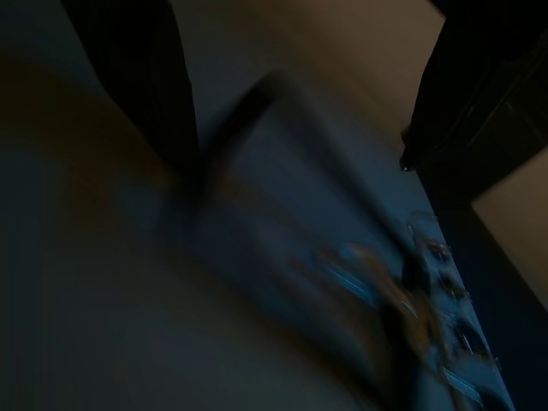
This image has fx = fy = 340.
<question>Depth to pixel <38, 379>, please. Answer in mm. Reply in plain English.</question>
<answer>The estimated depth of pixel <38, 379> from the camera is 75 mm.</answer>
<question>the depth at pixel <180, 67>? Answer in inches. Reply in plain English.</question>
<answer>The z-distance from the camera to pixel <180, 67> is 3.2 in.</answer>
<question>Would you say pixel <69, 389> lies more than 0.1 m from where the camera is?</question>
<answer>no</answer>
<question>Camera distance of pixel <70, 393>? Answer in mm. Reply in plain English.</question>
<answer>Pixel <70, 393> is at a depth of 77 mm.</answer>
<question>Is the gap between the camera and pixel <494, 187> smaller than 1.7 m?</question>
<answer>yes</answer>
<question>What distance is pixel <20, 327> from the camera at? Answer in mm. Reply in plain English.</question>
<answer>Measured from the camera, pixel <20, 327> is 78 mm away.</answer>
